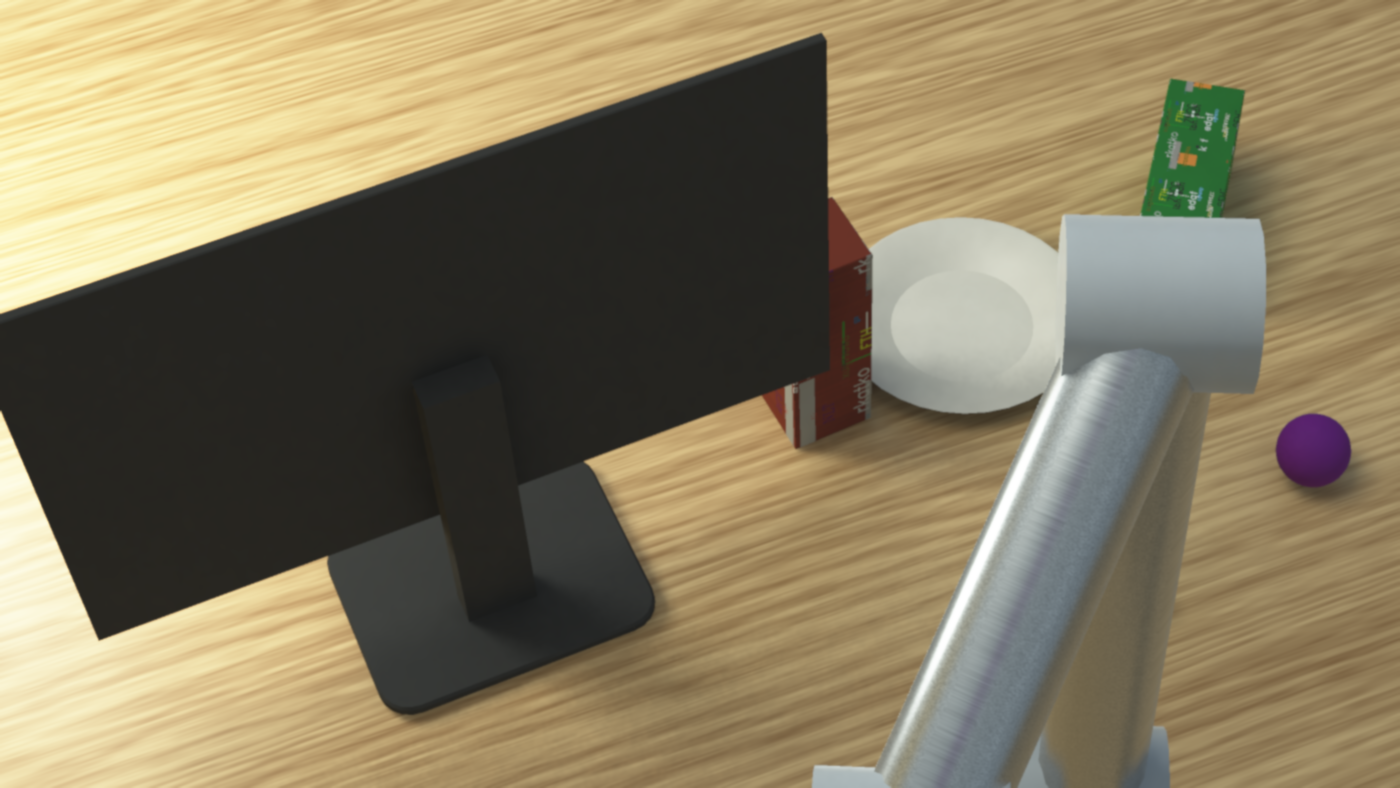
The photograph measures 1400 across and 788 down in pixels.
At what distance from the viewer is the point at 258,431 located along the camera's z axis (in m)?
1.785

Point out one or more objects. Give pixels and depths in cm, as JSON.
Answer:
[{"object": "monitor", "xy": [437, 378], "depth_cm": 181.0}]

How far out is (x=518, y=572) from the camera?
198.7cm

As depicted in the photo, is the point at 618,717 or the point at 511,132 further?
the point at 511,132

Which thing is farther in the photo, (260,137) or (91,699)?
(260,137)

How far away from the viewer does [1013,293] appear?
2185mm

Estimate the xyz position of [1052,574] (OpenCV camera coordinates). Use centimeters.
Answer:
(17.0, 8.7, 128.6)

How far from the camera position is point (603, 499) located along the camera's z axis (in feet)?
6.799

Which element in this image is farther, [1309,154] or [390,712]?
[1309,154]

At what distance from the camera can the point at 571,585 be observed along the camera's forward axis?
2.026 meters

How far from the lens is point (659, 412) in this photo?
1954 millimetres

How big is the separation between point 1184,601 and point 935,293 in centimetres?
34.6

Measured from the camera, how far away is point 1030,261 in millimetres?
2191

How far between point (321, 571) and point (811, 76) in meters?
0.591

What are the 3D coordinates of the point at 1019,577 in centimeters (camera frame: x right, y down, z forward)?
(15.4, 8.9, 128.7)

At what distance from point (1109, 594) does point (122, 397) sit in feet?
2.121

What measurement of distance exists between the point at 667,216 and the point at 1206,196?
53.6cm

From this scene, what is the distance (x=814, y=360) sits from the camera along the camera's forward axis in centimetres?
198.4
